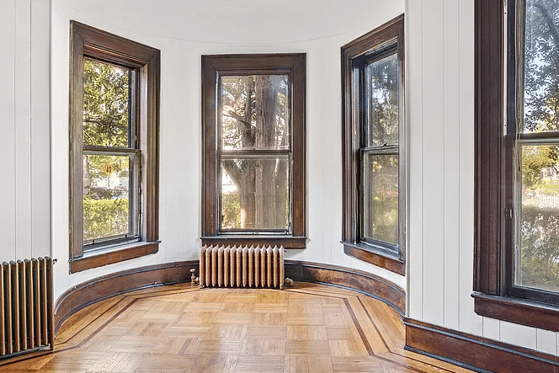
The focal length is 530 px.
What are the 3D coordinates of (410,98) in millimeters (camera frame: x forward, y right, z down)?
(3332, 822, -560)

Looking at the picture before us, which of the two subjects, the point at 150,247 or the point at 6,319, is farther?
the point at 150,247

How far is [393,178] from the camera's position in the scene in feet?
14.9

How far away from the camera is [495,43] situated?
114 inches

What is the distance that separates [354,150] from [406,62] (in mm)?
1745

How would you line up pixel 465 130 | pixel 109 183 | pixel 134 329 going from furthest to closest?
pixel 109 183
pixel 134 329
pixel 465 130

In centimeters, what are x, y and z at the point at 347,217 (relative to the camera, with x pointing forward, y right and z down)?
(508, 64, 29)

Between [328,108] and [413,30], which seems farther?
[328,108]

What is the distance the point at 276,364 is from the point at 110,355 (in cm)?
106

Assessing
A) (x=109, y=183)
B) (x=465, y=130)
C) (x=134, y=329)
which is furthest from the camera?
(x=109, y=183)

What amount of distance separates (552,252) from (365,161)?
2340 mm

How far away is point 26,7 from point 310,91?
9.18ft

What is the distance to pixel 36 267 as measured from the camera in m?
3.38

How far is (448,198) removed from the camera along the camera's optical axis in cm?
315

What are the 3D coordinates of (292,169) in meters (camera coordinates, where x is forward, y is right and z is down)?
(5.45, 0.13, -0.18)

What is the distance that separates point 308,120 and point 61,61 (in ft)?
8.00

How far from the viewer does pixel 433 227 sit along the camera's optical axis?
3.24 metres

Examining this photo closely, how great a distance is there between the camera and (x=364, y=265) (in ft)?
16.3

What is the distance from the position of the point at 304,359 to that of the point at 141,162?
261cm

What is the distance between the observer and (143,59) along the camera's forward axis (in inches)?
193

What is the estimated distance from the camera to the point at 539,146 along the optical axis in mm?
2798

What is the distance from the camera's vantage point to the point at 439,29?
316cm
